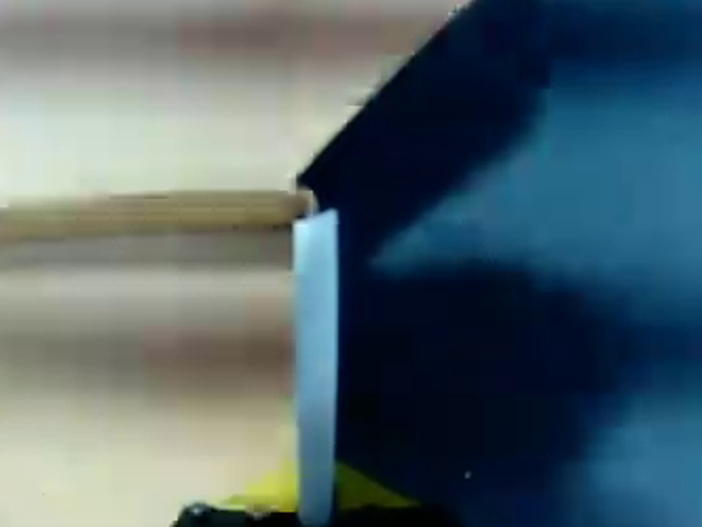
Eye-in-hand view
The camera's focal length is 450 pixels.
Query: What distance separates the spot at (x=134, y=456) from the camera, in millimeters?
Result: I'd estimate 101 mm.
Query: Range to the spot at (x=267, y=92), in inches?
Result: It's 3.7 in away.
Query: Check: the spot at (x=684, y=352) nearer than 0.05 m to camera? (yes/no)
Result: no
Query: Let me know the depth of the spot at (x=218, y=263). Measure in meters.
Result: Depth: 0.098 m.
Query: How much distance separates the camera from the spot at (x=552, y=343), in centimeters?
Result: Estimated at 10.9 cm.
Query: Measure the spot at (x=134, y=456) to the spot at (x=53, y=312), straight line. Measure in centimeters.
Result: My estimate is 4.5 cm.
